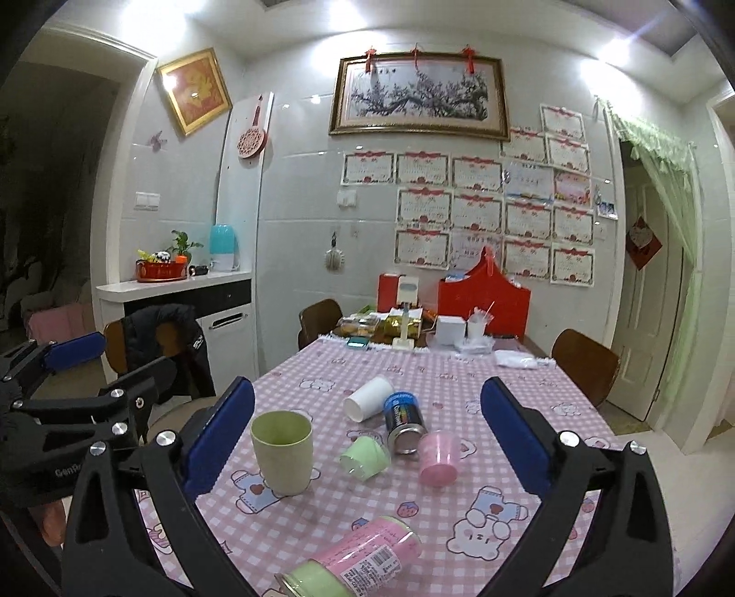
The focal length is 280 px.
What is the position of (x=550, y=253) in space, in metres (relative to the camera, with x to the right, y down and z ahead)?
(0.939, -0.235, 1.214)

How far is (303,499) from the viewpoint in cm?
30.5

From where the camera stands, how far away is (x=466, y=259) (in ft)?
4.38

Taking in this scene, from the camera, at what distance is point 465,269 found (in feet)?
4.41

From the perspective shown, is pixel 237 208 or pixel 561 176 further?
pixel 237 208

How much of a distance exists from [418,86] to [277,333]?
5.475 ft

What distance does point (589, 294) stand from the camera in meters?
1.18

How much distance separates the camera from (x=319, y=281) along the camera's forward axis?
1.54 m

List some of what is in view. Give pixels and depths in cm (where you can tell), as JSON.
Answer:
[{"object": "white paper cup", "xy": [368, 397], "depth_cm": 51.0}, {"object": "pink-and-green can", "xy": [354, 560]}, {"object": "small mint cup", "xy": [365, 457], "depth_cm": 34.5}, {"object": "small pink cup", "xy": [439, 457], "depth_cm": 33.9}, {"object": "blue can", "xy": [402, 423], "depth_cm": 41.2}]

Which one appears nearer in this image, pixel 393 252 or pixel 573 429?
pixel 573 429

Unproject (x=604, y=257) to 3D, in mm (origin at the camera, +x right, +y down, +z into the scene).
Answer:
(1294, -229, 1126)

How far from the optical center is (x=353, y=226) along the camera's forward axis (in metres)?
1.45

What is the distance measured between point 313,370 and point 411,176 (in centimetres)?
108.7

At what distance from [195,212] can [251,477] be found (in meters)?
1.63

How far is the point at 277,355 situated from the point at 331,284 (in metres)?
0.58

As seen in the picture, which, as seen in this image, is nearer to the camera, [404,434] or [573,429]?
[404,434]

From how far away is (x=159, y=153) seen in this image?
1078 millimetres

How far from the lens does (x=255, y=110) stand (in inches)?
57.04
